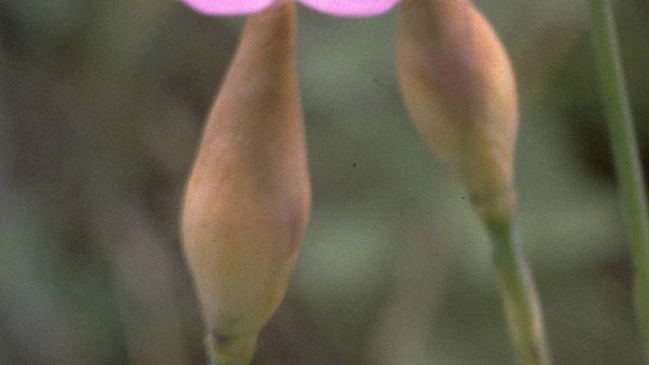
**Could you estimate how far the dry brown sheath located at (248, 184) is from the camera, in centimetres?**
Roughly 6.7 centimetres from the viewpoint.

**How far does the slender stem located at (616, 106) lie from the point of view of this shot, in centimetres?**
Roughly 7.5 centimetres.

**Along the viewing direction, how far away is the point at (284, 196), in centimetres?**
Close to 6.7 centimetres.

**Tell me the distance from the camera to the point at (225, 274). Measure in centimetres.**
Close to 6.9 centimetres.

**How far back from the lens is the point at (205, 226), in centimetres?**
6.8 centimetres or so.

